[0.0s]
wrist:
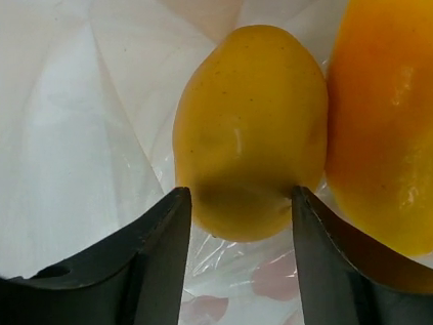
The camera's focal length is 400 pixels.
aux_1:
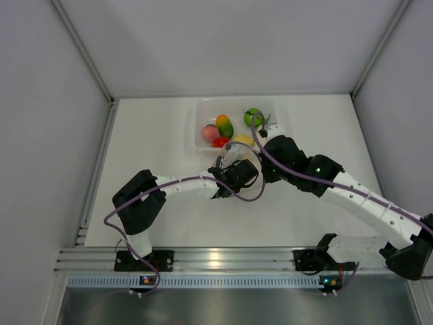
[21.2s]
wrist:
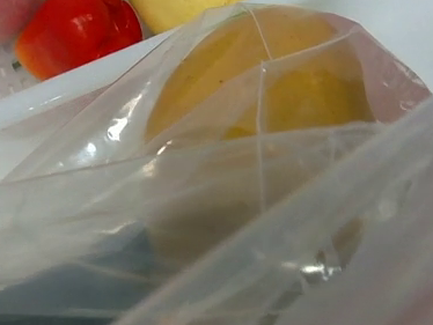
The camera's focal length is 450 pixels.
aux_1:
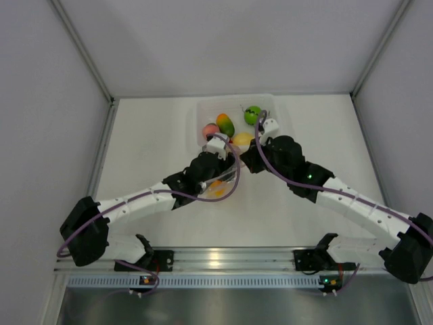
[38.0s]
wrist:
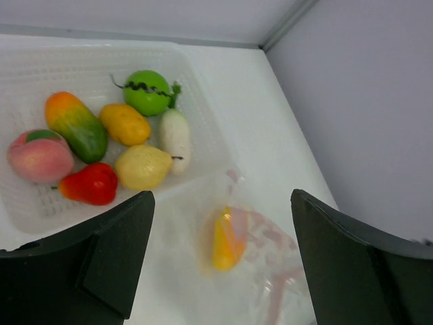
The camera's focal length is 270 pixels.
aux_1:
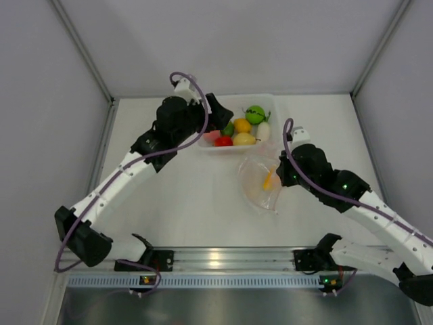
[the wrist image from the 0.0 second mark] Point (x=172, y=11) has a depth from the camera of 216 mm.
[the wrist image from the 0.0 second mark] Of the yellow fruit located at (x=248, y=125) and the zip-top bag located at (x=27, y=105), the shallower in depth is the yellow fruit.
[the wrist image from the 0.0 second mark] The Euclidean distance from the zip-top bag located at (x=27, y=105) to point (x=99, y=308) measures 212 mm.
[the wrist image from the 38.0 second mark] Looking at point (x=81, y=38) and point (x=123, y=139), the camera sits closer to point (x=123, y=139).
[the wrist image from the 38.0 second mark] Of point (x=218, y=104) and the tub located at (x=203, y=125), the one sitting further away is point (x=218, y=104).
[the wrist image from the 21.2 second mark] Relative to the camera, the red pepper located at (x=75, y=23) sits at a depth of 258 mm.
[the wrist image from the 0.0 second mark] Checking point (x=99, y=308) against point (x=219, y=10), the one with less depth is point (x=99, y=308).
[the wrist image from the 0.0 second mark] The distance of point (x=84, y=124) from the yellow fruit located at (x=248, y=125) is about 131 mm.
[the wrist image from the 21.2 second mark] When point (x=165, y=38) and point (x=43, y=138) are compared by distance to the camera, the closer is point (x=165, y=38).
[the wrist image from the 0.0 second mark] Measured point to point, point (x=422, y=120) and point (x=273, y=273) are 105 mm apart.
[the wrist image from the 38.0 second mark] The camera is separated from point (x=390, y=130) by 630 mm.
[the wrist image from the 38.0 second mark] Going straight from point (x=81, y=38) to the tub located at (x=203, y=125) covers 305 mm.
